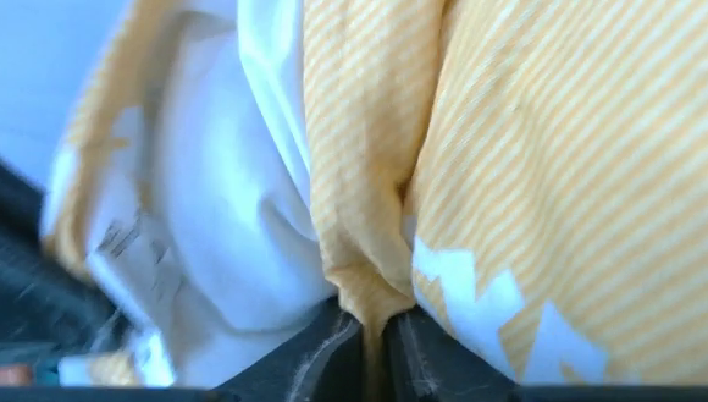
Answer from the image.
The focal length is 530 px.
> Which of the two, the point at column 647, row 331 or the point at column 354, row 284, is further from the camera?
point at column 354, row 284
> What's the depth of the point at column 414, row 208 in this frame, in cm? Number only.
9.6
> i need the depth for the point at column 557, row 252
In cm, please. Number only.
7.2
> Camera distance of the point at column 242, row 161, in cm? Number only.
11.4
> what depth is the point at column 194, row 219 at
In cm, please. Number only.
12.3
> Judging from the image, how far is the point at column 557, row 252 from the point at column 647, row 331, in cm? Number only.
1.5
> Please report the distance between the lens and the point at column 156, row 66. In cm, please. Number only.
12.4
